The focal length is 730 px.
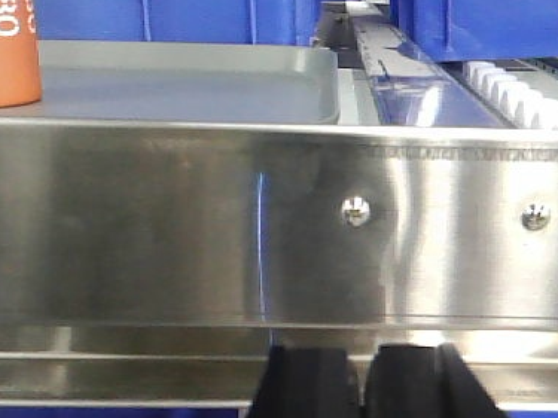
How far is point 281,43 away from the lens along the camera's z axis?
470 millimetres

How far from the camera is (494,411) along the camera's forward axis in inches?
3.53

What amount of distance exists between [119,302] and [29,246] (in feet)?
0.10

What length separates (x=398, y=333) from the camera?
0.768 ft

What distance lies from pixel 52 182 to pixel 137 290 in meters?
0.04

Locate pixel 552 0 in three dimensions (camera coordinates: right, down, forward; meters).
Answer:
(0.226, -0.173, 0.588)

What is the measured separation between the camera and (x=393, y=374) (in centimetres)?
10.1

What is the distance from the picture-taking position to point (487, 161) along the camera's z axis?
215 mm

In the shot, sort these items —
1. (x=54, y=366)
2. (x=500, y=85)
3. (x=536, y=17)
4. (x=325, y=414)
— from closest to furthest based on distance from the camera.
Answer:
1. (x=325, y=414)
2. (x=54, y=366)
3. (x=500, y=85)
4. (x=536, y=17)

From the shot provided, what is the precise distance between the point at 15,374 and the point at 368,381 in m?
0.18

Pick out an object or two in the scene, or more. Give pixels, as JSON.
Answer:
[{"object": "flat grey tray", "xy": [177, 92]}]

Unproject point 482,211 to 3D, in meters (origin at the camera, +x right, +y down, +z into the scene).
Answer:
(0.062, 0.001, 0.221)

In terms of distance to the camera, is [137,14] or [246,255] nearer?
[246,255]

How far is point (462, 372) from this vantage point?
10.0 cm

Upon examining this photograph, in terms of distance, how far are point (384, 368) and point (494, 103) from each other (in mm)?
359

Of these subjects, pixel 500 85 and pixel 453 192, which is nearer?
pixel 453 192

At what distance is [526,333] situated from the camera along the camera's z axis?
0.23 meters

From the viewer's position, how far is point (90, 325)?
0.795ft
